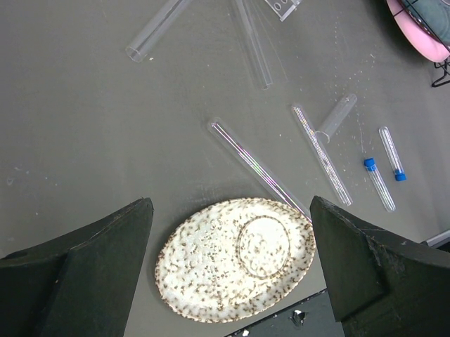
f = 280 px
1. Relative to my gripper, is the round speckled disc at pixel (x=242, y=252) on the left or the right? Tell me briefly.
Right!
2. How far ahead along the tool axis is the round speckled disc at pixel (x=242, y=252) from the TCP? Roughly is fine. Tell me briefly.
Roughly 3 centimeters ahead of the tips.
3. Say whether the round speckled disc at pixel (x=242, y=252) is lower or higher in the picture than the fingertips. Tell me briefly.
In the picture, the round speckled disc at pixel (x=242, y=252) appears lower than the fingertips.
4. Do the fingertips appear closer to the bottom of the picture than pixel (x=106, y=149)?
Yes.
